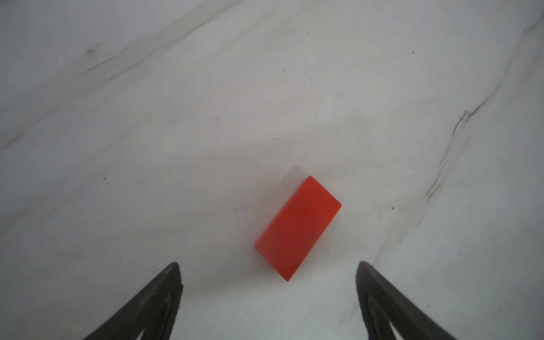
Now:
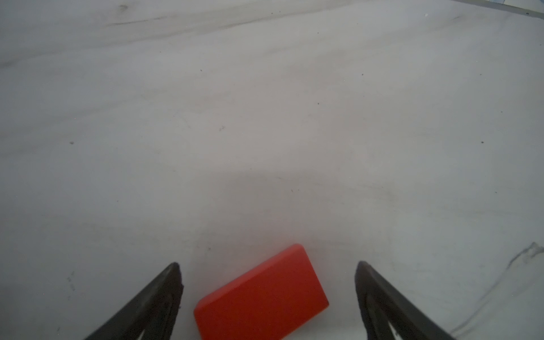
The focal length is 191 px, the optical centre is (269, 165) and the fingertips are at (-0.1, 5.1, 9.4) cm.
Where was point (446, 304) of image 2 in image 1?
[419, 175]
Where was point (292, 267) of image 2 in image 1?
[308, 193]
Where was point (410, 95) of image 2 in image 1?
[350, 37]
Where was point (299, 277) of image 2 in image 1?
[316, 196]
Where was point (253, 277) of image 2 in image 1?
[284, 210]
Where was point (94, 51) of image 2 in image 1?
[84, 99]
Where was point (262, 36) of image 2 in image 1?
[218, 32]
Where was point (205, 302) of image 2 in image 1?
[258, 238]
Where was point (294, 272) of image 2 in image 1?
[311, 195]
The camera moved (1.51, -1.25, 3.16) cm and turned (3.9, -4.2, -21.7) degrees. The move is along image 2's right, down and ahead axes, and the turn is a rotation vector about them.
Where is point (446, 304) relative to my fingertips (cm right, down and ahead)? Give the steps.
In image 1: (419, 175)
Lens distortion: small, but non-square pixels can throw off triangulation
Depth by eye ≈ 11.5 cm
Right of the camera ≈ 10.7 cm
Down from the camera ≈ 7.8 cm
Offset = (right, down, depth) − fingertips = (10.7, 7.8, 11.5) − (-0.1, 5.1, 9.4) = (10.8, 2.7, 2.1) cm
Would closing now pinch that exact spot? no
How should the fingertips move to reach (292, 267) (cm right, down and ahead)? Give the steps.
In image 1: (308, 193)
Lens distortion: small, but non-square pixels can throw off triangulation
Depth by eye ≈ 9.9 cm
Right of the camera ≈ 1.2 cm
Down from the camera ≈ 5.0 cm
Offset = (right, down, depth) − fingertips = (1.2, 5.0, 9.9) − (-0.1, 5.1, 9.4) = (1.3, -0.1, 0.5) cm
Would closing now pinch that exact spot? yes
